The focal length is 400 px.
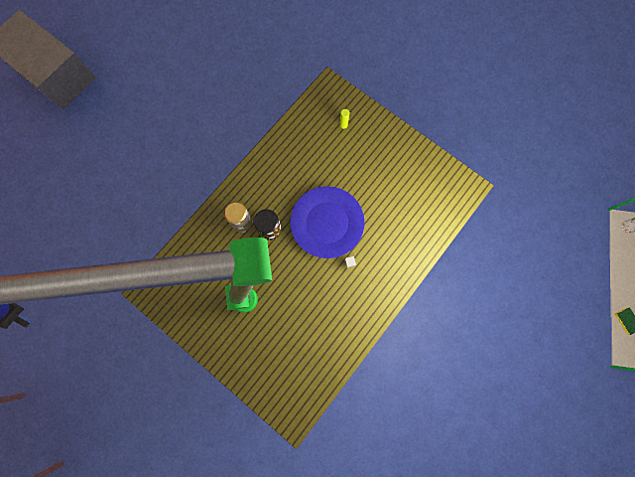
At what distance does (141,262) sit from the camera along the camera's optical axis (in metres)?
0.61

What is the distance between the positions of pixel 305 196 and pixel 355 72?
1349mm

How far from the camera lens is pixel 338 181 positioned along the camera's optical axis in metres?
1.31

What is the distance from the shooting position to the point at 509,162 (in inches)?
86.56

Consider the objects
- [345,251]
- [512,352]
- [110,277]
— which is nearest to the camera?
[110,277]

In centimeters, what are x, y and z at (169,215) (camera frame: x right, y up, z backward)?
(-79.3, 12.5, -212.8)

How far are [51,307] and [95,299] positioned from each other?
225 millimetres

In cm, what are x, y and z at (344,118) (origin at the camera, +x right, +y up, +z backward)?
(8.8, 38.8, -129.1)

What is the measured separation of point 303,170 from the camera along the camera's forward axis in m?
1.32

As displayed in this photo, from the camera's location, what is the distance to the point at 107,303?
2.03 meters

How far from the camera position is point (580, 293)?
6.709ft

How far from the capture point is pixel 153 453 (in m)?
1.88

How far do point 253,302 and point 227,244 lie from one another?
209 millimetres

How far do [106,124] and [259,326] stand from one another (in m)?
1.70

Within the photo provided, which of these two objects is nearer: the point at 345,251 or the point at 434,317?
the point at 345,251

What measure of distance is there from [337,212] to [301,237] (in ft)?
0.48

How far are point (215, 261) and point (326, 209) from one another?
0.72m

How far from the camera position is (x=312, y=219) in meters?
1.28

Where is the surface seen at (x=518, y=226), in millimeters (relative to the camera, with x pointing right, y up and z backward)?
(1070, 66, -2121)

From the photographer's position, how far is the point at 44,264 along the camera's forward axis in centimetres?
206.9

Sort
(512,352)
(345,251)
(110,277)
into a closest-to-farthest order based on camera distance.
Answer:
(110,277), (345,251), (512,352)

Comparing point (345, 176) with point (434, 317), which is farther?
point (434, 317)

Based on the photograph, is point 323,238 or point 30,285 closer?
point 30,285
